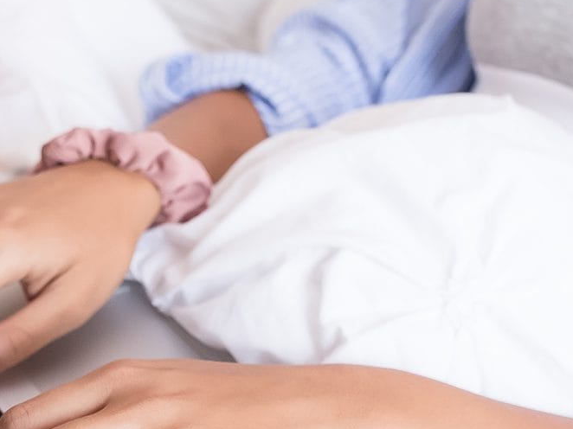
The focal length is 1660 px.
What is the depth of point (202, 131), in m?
0.980
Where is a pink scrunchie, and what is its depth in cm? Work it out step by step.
Location: (141, 159)
Edges: (58, 136), (210, 191)
Size in the image = √((210 - 58)² + (191 - 136)²) = 162 px
Real size ≈ 8.7 cm
Distance from the camera = focal length × real size / size in the image = 1660 × 8.7 / 162 = 89.1 cm
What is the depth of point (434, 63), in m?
1.085
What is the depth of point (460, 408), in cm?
71.6
